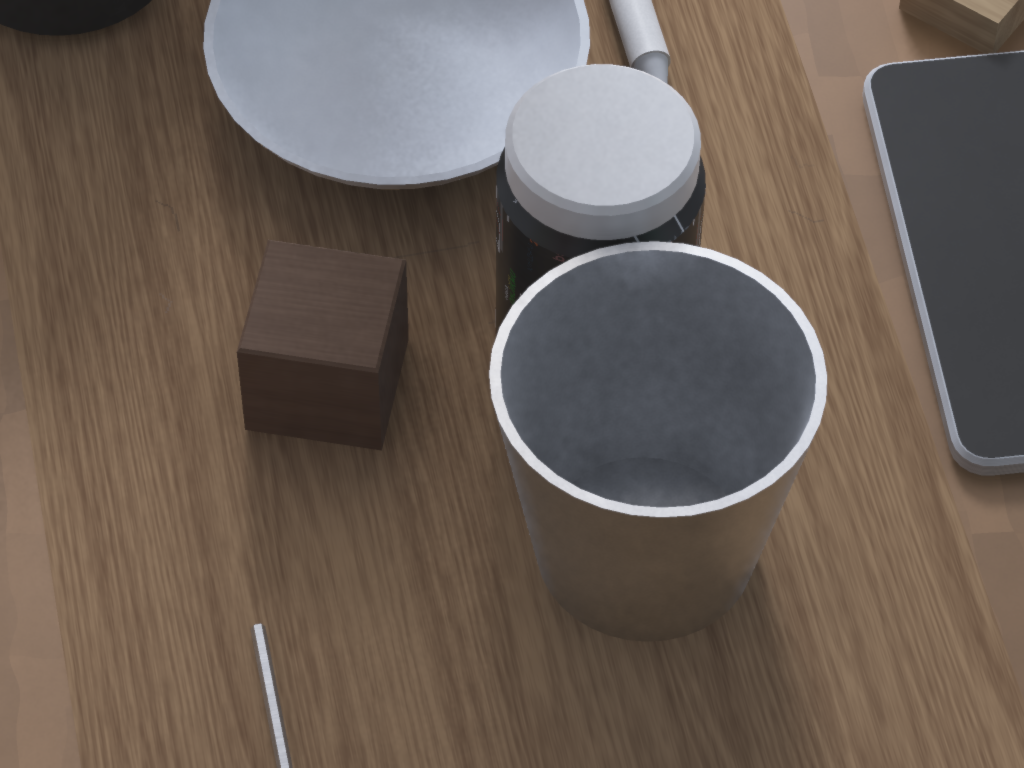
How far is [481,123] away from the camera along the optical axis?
3.409 feet

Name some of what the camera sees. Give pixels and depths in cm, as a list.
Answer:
- cup (654,426): 95.5 cm
- bowl (387,80): 104.9 cm

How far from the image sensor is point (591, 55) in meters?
1.061

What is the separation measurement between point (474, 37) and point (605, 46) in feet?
0.142

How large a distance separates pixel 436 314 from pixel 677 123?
121 mm

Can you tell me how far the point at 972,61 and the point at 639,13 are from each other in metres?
0.109

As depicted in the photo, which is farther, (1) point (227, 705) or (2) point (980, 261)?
(2) point (980, 261)

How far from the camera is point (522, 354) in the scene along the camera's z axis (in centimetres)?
90.1

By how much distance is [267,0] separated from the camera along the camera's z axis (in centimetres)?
105.4

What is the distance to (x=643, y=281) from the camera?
91.3 cm

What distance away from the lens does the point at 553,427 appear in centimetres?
93.6

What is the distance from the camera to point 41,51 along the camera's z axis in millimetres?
1061

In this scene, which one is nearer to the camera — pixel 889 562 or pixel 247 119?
pixel 889 562

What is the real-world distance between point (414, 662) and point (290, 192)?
177mm

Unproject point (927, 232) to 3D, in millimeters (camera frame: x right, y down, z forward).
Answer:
(130, -47, 1010)

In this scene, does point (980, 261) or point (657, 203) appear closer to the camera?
point (657, 203)

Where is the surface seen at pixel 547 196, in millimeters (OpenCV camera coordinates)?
(10, -52, 902)

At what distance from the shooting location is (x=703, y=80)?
105.6 centimetres
